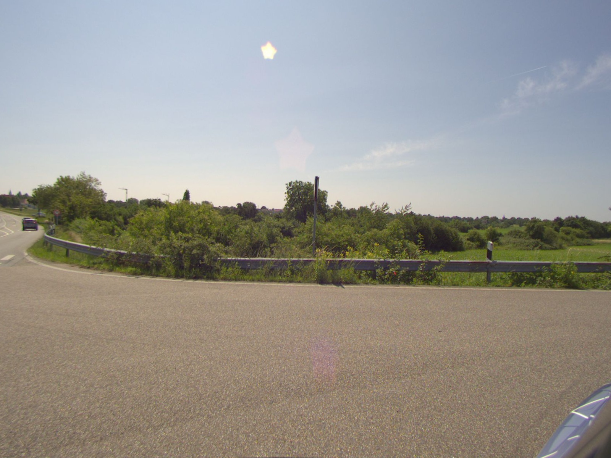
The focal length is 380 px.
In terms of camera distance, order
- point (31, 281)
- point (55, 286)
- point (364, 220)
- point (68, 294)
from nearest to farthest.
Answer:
point (68, 294), point (55, 286), point (31, 281), point (364, 220)

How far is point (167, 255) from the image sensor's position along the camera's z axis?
416 inches

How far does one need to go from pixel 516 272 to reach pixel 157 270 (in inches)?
391

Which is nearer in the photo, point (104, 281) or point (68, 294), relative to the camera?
point (68, 294)

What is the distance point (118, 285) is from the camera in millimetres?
8539

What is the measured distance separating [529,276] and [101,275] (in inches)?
463

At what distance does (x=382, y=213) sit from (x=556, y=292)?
56.6 meters

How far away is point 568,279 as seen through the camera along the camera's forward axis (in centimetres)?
1054

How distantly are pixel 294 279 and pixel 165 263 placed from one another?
3671mm

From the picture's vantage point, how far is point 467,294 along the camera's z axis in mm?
8431

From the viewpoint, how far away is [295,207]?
260ft

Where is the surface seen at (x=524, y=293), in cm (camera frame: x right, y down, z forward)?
(486, 137, 883)

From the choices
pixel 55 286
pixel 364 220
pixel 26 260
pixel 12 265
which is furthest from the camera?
pixel 364 220

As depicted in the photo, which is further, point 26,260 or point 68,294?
point 26,260

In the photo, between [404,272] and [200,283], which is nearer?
[200,283]

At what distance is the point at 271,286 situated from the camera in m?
8.70

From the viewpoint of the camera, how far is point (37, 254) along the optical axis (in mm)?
14934

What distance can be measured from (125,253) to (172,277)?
1.89m

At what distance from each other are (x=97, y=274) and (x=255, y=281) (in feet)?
15.1

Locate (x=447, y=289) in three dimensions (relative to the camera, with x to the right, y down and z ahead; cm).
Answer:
(322, 133, 892)

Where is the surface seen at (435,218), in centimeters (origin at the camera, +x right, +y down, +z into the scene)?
(2683, -204, 8104)

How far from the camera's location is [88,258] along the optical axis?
1353 centimetres

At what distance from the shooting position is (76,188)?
60665 mm
